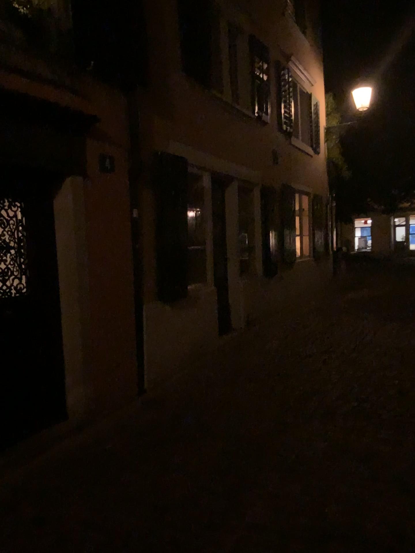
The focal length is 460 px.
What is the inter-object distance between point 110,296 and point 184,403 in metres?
1.16

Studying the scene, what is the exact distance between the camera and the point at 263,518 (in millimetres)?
2488

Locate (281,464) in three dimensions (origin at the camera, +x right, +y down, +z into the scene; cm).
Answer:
(49, 127, 303)

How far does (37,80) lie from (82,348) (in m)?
2.05

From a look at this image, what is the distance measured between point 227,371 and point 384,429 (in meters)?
1.88

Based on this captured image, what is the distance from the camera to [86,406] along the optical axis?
3799mm

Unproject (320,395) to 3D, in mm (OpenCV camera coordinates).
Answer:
(1026, 1131, 4180)

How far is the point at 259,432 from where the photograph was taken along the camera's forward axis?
11.6 feet

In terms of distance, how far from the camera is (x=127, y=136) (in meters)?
4.29

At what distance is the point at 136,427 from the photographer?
12.1ft

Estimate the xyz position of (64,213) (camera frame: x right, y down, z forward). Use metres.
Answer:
(-1.12, -0.45, 3.66)

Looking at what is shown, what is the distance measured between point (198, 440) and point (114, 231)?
1923 mm

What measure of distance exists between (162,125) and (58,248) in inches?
75.1

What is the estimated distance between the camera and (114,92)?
13.6 feet

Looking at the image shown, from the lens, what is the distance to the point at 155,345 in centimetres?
471

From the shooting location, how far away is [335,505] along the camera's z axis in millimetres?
2549

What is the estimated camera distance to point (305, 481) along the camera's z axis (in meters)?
2.80
